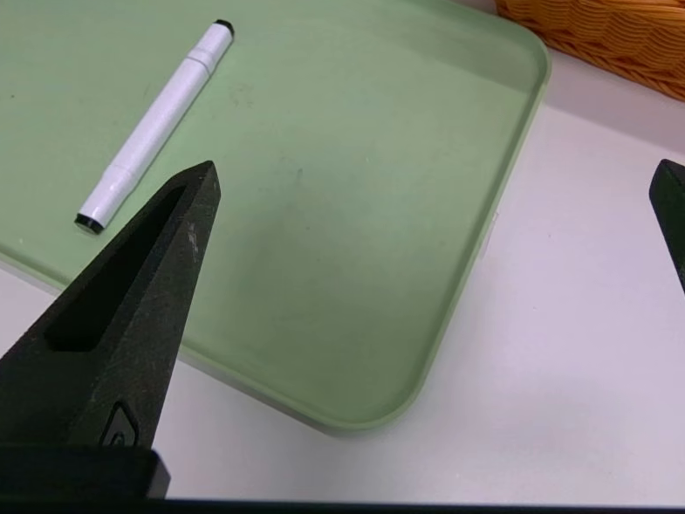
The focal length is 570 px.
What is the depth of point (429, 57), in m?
0.364
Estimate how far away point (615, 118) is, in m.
0.350
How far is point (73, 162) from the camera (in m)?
0.320
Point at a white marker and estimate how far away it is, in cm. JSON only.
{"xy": [125, 170], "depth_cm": 30.3}
